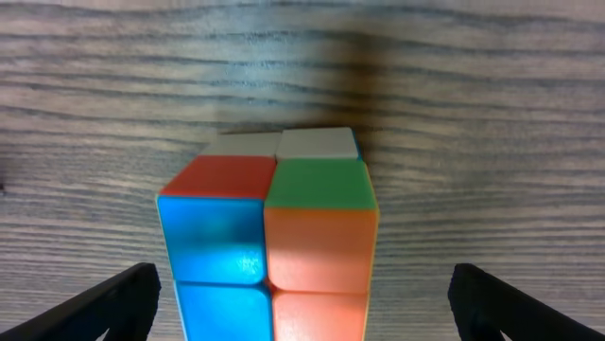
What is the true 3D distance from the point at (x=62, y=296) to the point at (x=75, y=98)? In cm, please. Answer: approx 10.9 centimeters
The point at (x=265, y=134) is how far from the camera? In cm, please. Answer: About 11.0 centimeters from the camera.
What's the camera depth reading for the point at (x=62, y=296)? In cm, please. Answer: 15.6 centimeters or so.
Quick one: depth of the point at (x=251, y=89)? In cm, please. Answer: 10.6 centimeters or so.
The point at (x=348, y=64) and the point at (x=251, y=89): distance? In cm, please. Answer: Estimated: 3.4 centimeters.
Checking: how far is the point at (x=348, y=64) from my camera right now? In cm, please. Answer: It's 10.1 centimeters away.
